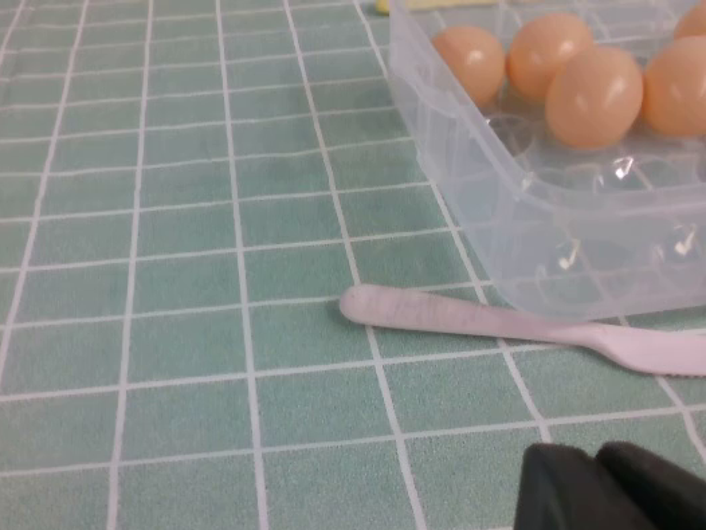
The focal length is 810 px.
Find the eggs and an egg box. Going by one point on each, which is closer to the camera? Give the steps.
Eggs: pixel (595, 98), depth ≈ 37.7 cm
Egg box: pixel (518, 256), depth ≈ 29.5 cm
Comparison: 29.5 < 37.7
Answer: egg box
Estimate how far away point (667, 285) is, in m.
0.295
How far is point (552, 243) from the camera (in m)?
0.281
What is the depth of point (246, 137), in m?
0.443
